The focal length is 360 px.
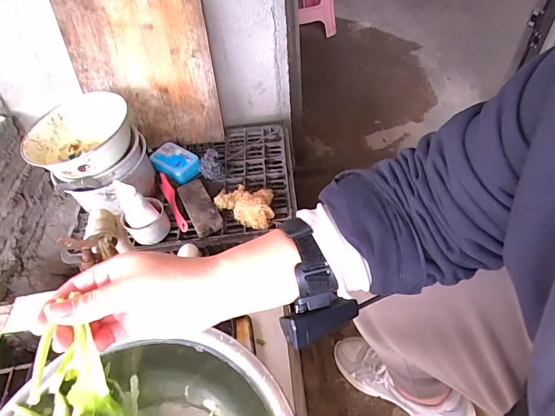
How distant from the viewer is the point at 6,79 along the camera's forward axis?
86.3 cm

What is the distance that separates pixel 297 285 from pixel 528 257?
6.49 inches

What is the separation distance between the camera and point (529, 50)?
43.48 inches

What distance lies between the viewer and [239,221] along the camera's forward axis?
0.736m

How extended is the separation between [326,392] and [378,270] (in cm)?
57.9

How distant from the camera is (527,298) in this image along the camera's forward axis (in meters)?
0.240

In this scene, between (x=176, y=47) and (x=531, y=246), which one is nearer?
(x=531, y=246)

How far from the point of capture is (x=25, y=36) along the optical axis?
2.559 ft

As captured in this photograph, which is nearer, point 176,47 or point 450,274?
point 450,274

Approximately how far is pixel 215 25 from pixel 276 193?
424mm

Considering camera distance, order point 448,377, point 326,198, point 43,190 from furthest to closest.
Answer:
point 43,190, point 448,377, point 326,198

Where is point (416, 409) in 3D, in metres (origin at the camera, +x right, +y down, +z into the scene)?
(0.244, 0.354, 0.635)

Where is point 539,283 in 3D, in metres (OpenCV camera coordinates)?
(0.166, 0.048, 0.229)

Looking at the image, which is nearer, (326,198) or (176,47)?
(326,198)

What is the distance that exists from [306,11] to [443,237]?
7.285ft

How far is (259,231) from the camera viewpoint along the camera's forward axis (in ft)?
2.353

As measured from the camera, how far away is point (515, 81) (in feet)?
0.784

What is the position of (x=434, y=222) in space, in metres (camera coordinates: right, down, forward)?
(0.129, 0.012, 0.296)

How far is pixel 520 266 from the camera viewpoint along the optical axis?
23.4cm

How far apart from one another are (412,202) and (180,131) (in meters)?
0.721

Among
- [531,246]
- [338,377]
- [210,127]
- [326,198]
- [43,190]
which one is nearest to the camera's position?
[531,246]

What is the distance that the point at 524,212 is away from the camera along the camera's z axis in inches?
8.52

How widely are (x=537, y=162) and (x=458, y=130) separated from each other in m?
0.091
